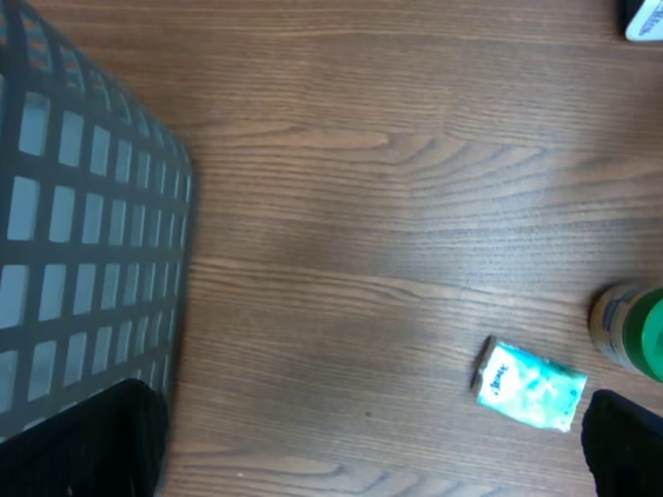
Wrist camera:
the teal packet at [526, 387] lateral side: right
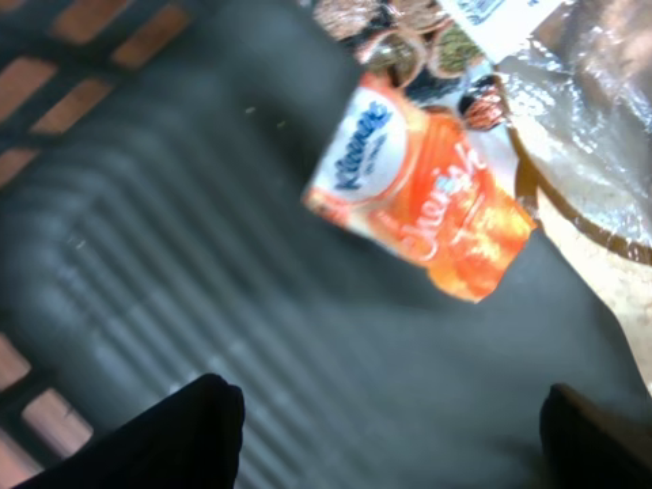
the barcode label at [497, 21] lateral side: right
